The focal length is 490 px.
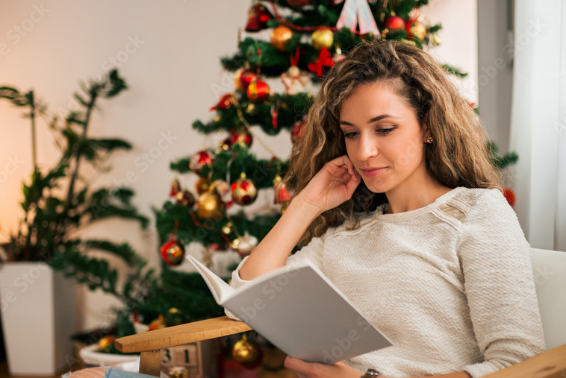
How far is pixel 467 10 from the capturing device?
2.42 metres

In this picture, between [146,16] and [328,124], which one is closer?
[328,124]

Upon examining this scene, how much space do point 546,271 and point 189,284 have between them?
1.26m

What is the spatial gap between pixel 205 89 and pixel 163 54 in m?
0.30

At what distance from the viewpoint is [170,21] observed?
2.76 metres

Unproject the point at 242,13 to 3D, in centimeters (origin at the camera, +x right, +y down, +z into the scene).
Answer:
(-22, -95, 272)

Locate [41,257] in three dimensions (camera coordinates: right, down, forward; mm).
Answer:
(-1220, 349, 2513)

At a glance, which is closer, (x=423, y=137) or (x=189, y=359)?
(x=423, y=137)

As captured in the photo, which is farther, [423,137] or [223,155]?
[223,155]

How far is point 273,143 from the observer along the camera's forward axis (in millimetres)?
2682

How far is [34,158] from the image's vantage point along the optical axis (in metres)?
2.59

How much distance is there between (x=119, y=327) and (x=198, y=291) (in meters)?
0.67

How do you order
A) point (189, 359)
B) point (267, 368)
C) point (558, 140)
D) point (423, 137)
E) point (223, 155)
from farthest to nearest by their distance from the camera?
point (267, 368), point (189, 359), point (223, 155), point (558, 140), point (423, 137)

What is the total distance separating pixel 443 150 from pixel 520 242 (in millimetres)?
271

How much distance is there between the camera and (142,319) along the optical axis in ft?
6.87

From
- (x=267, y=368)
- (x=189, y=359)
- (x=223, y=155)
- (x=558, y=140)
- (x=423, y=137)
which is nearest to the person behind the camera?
(x=423, y=137)

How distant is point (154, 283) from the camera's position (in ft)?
6.83

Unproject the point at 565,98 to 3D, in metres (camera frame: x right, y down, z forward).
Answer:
(0.75, -0.24, 1.30)

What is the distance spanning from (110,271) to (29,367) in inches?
25.5

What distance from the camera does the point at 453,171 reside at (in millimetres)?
1102

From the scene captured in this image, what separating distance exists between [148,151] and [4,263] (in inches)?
35.8

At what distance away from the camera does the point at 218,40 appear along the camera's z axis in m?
2.73

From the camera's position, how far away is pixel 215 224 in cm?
166
